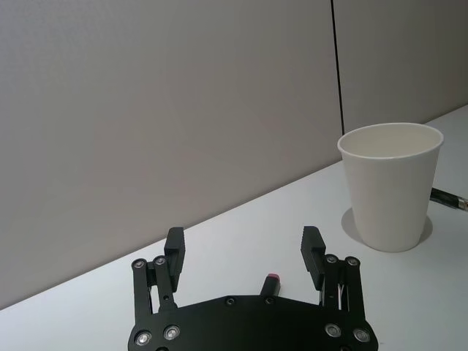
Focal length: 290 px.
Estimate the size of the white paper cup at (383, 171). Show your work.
Physical size ≈ 12.9 cm
Edges: (367, 244), (394, 123)
Size in the image = √((394 − 367)² + (244 − 123)²) = 124 px
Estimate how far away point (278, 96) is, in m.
0.421
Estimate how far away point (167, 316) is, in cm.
11.2
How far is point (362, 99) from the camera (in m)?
0.486
